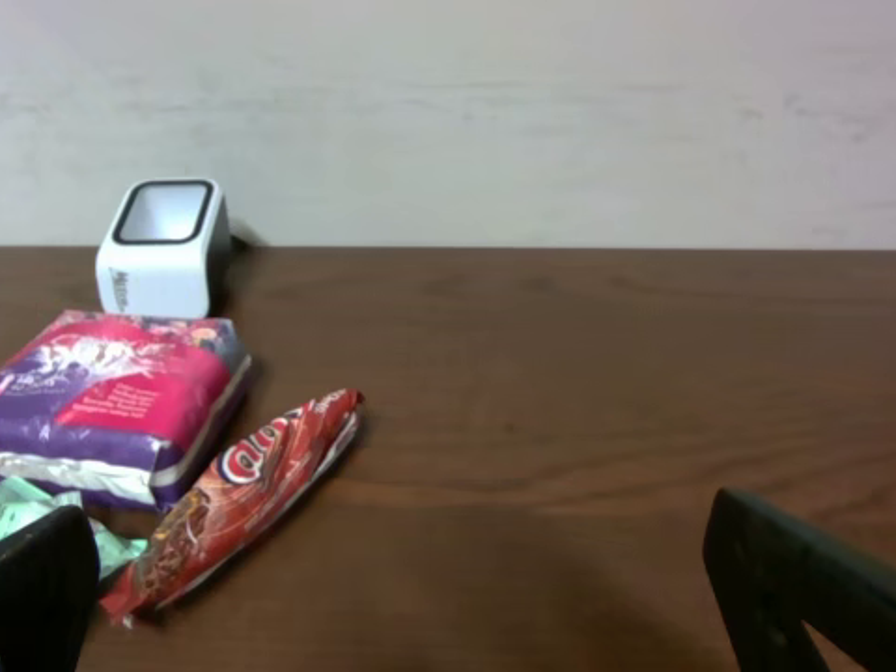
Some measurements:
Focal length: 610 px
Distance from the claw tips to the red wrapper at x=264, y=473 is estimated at 21.7 cm.
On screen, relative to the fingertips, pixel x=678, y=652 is lower.
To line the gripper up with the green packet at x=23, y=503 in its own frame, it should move 17.4 cm left and 12.0 cm down.
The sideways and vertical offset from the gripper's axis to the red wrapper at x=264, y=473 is 6.3 cm left and 11.6 cm down.
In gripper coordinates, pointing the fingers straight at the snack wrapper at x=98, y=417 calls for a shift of 14.6 cm left and 9.1 cm down.
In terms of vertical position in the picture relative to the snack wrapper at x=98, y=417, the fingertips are further down.
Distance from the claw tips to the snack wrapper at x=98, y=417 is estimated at 25.1 cm.
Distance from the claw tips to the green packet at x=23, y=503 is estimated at 26.0 cm.
